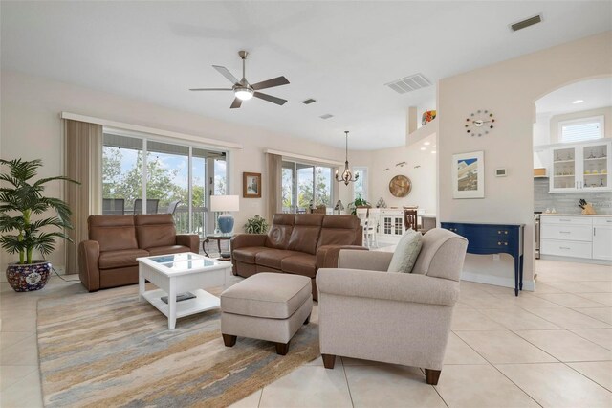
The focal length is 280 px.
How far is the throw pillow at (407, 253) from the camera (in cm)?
177.5
